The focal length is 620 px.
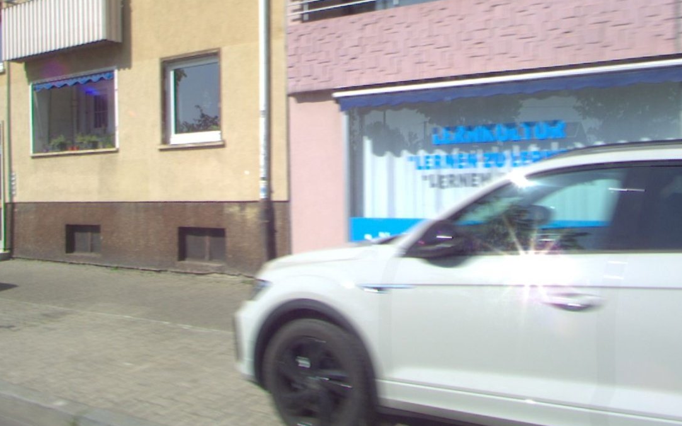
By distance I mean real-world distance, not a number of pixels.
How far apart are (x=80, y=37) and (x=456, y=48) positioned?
21.9 ft

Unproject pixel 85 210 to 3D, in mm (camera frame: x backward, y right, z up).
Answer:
(-11207, -4660, 52)

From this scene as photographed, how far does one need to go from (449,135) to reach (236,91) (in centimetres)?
340

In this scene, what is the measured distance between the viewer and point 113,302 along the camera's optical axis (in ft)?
25.2

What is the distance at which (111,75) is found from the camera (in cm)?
1074

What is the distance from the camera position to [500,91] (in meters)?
7.03

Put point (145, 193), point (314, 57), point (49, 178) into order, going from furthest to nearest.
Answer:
point (49, 178)
point (145, 193)
point (314, 57)

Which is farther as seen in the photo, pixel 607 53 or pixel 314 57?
pixel 314 57

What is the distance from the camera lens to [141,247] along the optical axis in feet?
34.2

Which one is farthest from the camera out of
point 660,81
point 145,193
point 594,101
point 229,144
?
point 145,193

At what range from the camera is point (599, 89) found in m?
6.93

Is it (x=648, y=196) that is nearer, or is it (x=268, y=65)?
(x=648, y=196)

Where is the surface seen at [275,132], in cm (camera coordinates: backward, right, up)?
(-886, -94, 112)

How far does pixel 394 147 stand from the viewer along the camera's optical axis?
8.26 metres

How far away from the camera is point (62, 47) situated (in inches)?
424

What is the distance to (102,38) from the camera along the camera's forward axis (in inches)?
400

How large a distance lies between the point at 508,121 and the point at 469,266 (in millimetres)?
4950

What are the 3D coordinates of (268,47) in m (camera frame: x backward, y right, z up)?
(-8.79, -1.05, 2.29)

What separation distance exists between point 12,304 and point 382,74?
5391 millimetres

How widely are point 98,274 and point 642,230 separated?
917 centimetres

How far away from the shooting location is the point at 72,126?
12998 mm

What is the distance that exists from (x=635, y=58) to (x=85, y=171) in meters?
9.05

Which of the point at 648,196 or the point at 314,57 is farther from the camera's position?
the point at 314,57
